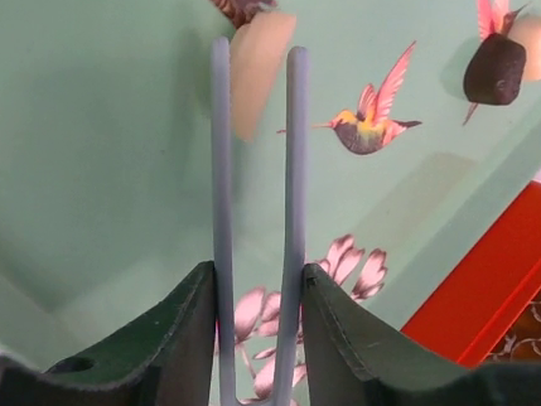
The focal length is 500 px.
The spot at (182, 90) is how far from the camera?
5.8 inches
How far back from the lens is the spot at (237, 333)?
7.9 inches
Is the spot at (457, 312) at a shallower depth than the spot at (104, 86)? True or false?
false
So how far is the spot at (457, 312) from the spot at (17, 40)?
9.0 inches
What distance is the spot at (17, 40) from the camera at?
4.6 inches
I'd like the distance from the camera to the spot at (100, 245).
5.8 inches
